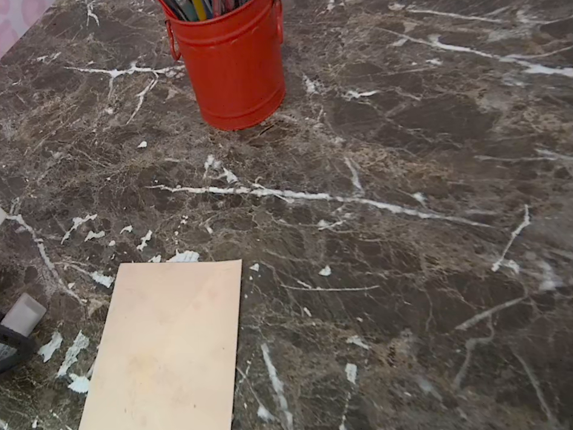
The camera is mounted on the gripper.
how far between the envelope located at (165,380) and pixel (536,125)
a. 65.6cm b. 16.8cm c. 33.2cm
c
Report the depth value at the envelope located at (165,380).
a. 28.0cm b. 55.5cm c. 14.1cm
a
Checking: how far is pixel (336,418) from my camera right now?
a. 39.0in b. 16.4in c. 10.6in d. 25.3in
c
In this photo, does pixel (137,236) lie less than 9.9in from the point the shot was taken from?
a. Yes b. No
b
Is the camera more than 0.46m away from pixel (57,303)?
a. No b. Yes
a
